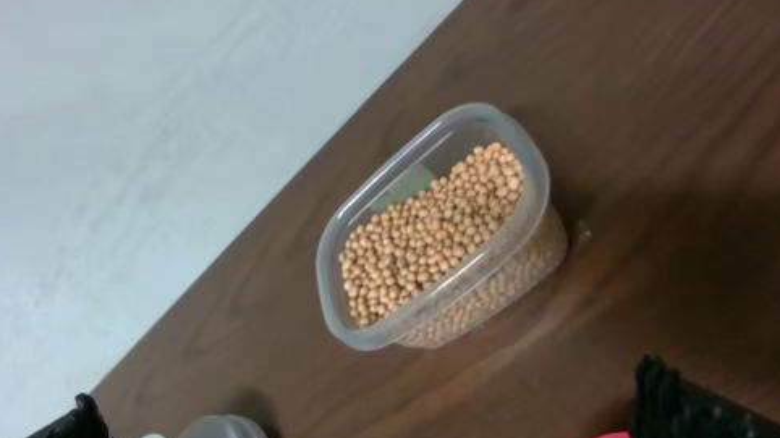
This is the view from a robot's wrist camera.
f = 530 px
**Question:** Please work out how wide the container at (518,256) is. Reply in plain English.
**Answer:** It measures about 0.159 meters.

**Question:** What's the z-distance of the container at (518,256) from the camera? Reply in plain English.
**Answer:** It's about 0.284 meters away.

